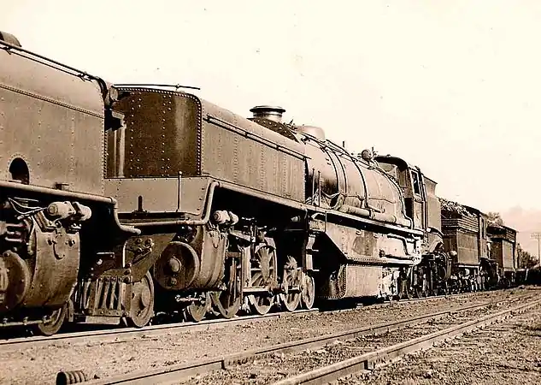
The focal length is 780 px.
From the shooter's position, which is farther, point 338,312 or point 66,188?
point 338,312

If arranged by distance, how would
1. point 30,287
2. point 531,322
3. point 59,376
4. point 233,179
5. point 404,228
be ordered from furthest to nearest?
point 404,228
point 531,322
point 233,179
point 30,287
point 59,376

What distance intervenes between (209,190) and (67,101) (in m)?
2.88

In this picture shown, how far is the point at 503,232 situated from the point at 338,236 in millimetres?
31954

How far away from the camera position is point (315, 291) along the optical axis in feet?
59.3

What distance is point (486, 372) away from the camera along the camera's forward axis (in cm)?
824

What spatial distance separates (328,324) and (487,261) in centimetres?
2837

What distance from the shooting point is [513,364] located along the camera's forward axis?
352 inches

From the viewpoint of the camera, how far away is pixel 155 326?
10930mm

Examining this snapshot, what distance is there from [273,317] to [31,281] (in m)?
7.06

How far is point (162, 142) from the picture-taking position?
1152cm

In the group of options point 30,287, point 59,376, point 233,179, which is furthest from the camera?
point 233,179

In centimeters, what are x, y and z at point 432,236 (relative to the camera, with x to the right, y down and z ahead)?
(543, 148, 2636)

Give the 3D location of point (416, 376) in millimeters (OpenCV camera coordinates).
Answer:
(1456, 1826, 7809)

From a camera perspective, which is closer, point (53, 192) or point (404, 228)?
point (53, 192)

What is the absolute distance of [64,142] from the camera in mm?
8805

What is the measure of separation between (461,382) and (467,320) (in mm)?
8116

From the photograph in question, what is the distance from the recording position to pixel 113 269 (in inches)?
406

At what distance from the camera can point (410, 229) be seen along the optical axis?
22.3 metres

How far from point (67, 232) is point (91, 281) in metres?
1.86

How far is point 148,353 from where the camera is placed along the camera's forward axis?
28.6 feet

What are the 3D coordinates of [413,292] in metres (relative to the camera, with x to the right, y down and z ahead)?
(4.57, 3.19, 25.11)

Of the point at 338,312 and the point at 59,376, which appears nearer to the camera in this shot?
the point at 59,376
